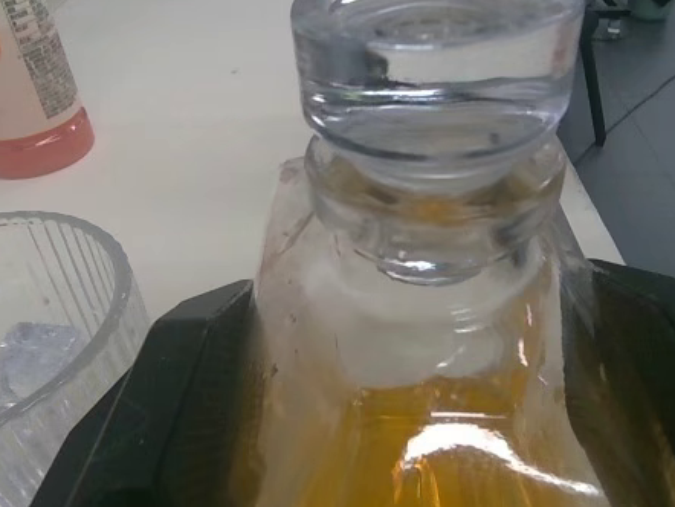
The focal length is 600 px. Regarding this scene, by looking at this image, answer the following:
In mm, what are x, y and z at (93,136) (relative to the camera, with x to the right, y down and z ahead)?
(-143, -69, 358)

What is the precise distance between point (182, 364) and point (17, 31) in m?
0.29

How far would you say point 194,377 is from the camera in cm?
6.7

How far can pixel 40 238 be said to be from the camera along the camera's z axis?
0.15m

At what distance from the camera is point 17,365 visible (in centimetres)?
16.2

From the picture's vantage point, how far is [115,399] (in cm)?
6.6

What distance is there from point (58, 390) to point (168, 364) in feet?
0.17

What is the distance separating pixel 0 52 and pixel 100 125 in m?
0.08

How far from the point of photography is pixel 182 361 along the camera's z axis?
0.225 ft

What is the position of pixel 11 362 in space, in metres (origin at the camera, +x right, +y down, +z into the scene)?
(-0.086, 0.029, 0.162)

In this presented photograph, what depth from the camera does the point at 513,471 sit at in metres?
0.07

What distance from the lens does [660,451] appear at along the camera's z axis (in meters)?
0.07

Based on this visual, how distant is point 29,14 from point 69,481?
0.993 ft

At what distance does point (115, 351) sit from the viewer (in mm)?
117

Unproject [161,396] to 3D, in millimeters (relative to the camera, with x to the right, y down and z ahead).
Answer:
(-19, 15, 65)

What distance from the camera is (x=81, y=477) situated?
0.06 metres
